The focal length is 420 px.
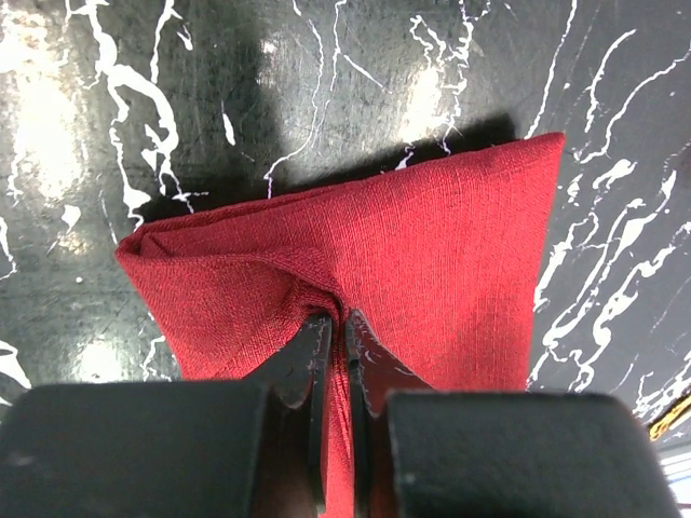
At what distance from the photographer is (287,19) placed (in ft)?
0.417

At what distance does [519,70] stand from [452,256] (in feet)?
0.250

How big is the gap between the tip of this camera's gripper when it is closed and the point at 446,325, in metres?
0.073

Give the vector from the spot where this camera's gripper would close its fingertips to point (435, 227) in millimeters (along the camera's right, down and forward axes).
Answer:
(36, -33, 15)

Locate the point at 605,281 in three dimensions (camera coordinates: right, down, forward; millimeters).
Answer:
(156, 11, 252)

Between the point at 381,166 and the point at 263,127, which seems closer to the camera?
the point at 263,127

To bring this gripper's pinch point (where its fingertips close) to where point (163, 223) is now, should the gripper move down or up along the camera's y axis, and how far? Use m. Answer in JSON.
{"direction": "up", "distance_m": 0.033}

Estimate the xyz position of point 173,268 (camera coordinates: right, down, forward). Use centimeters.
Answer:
(-5.5, 0.2, 13.2)

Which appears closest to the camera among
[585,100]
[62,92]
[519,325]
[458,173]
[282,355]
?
[282,355]

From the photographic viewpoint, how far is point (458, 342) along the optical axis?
211mm

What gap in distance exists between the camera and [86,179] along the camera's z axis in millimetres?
134

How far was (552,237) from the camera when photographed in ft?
0.710

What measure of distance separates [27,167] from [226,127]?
61mm

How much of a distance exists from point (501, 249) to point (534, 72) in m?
0.072

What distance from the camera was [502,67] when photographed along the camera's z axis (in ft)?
0.515

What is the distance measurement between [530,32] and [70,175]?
0.166m

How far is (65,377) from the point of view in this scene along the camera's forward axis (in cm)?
17.2

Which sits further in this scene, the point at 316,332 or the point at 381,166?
the point at 381,166

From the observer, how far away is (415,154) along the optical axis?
6.54 inches

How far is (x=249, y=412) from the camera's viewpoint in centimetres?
4.1

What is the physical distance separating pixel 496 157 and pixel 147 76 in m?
0.122

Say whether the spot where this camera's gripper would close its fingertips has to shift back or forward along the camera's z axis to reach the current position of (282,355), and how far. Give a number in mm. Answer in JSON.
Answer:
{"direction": "back", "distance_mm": 51}

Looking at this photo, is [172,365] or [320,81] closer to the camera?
[320,81]

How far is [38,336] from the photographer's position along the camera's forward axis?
15.8 cm

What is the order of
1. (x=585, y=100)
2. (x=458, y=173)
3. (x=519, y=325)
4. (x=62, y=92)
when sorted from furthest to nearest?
1. (x=519, y=325)
2. (x=585, y=100)
3. (x=458, y=173)
4. (x=62, y=92)

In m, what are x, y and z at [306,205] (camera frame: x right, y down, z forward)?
(-0.014, -0.020, 0.147)

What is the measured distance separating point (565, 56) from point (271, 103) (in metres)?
0.116
